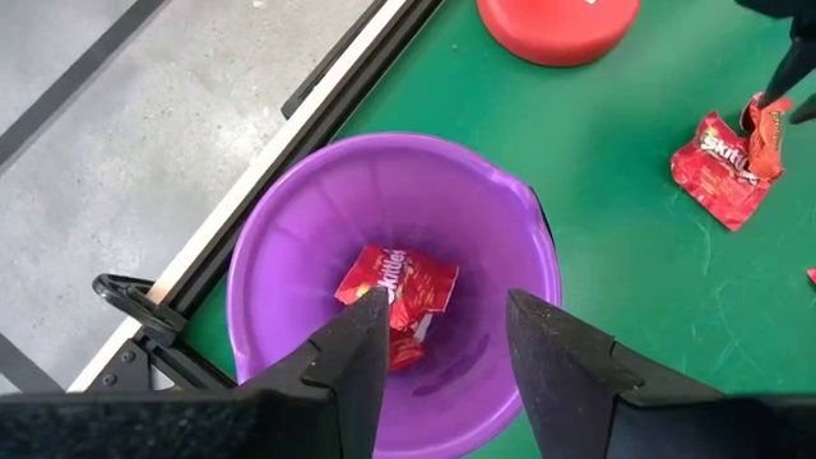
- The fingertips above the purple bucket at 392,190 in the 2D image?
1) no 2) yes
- 1
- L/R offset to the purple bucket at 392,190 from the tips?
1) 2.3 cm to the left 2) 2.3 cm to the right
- 1
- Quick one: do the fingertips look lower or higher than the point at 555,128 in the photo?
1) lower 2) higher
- 1
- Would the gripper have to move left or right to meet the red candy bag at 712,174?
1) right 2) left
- 1
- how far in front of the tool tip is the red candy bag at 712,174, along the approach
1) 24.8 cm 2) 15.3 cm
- 1
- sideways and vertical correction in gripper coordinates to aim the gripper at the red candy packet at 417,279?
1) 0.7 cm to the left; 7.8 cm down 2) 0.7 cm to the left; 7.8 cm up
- 1
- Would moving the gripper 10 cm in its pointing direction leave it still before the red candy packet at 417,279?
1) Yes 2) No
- 1
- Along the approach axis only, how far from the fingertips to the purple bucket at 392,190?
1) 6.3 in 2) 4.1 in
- 1
